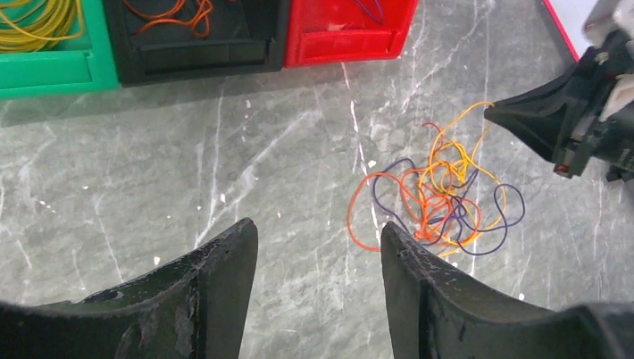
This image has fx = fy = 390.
nearer the camera? the point at (458, 112) or the point at (530, 2) -> the point at (458, 112)
nearer the camera? the point at (371, 128) or the point at (305, 40) -> the point at (305, 40)
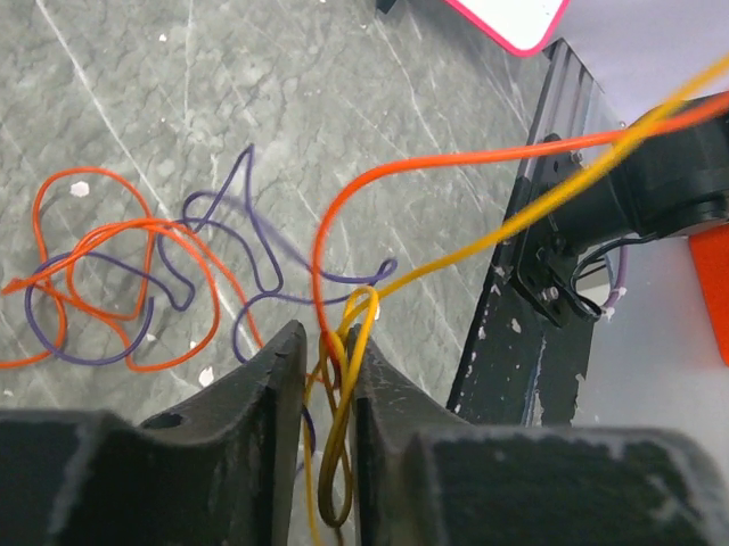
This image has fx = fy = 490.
nearer the camera? the point at (688, 242) or the point at (163, 308) -> the point at (163, 308)
nearer the camera? the point at (125, 360) or the point at (502, 381) -> the point at (125, 360)
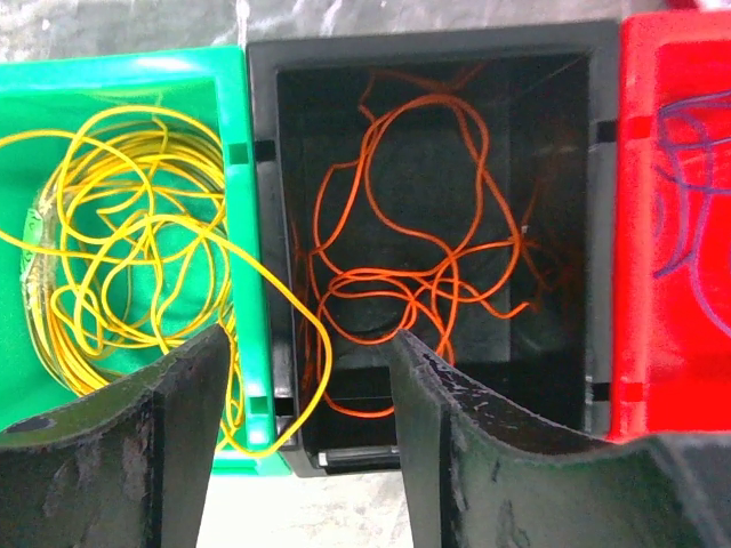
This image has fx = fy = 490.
nearer the camera? the point at (322, 65) or the point at (81, 53) -> the point at (322, 65)
nearer the camera? the point at (175, 367) or the point at (74, 171) -> the point at (175, 367)
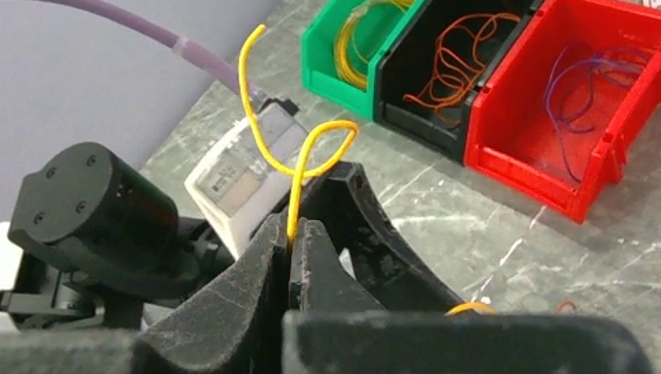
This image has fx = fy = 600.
nearer the camera? the point at (94, 278) or the point at (566, 198) -> the point at (94, 278)
nearer the camera? the point at (517, 285) or the point at (278, 28) -> the point at (517, 285)
